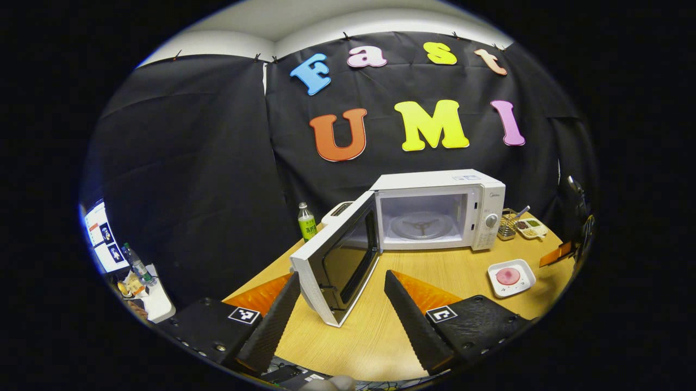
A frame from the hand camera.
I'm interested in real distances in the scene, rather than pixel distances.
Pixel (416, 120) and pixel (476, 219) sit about 58.2 cm from each other.
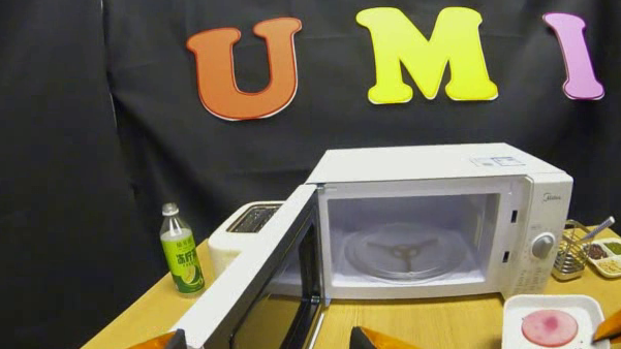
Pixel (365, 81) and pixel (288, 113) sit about 21.2 cm from each other.
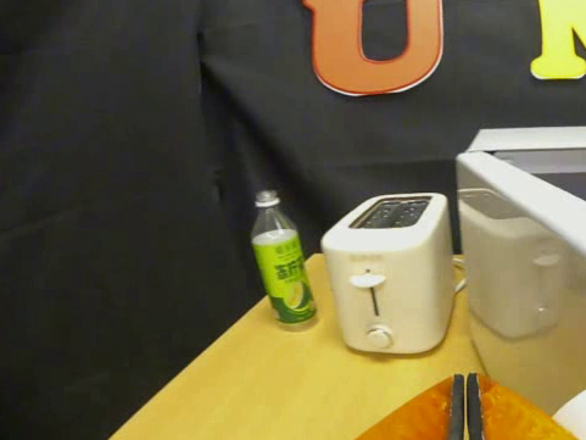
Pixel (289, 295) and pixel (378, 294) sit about 14.4 cm from each other.
